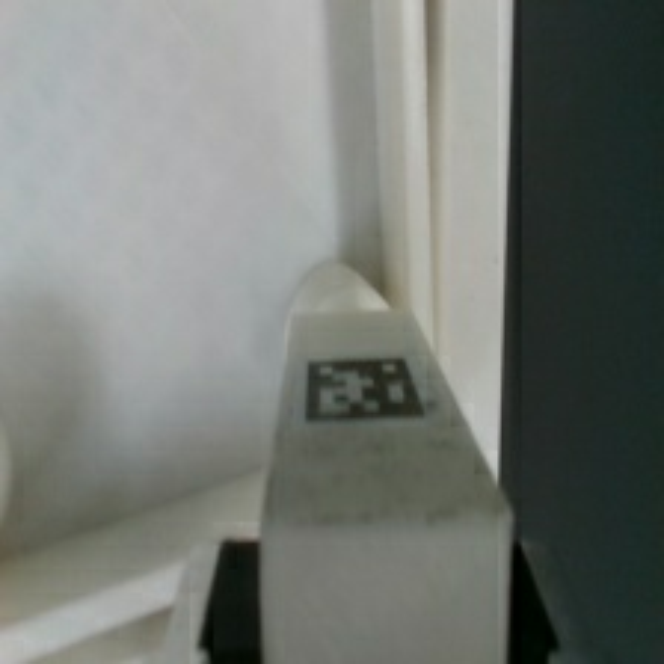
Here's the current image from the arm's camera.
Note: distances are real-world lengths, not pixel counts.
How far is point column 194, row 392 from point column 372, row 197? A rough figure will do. It's about 7 cm.
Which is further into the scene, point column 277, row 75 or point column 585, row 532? Point column 585, row 532, I'd say.
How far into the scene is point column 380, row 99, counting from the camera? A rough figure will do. Maybe 15 cm.
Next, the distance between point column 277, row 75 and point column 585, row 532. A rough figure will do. Roughly 16 cm.
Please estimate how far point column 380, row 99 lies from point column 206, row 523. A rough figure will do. Around 10 cm, point to point.
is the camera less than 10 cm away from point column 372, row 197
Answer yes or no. No
